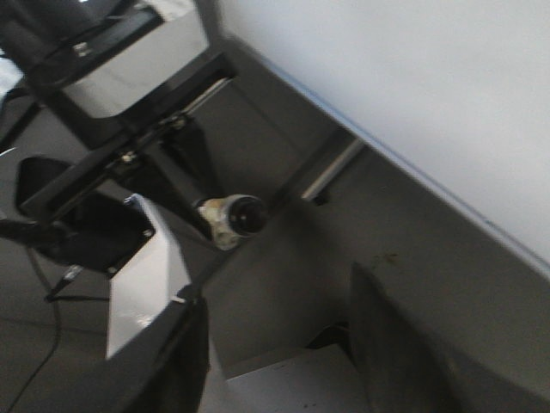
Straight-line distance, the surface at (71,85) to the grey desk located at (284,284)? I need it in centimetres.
115.3 cm
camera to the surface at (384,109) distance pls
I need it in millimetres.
492 mm
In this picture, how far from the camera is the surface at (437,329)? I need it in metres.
1.043 m
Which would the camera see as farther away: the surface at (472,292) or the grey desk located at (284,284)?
The grey desk located at (284,284)
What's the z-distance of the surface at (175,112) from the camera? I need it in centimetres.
26.5 cm
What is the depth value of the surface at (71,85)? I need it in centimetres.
18.0 cm
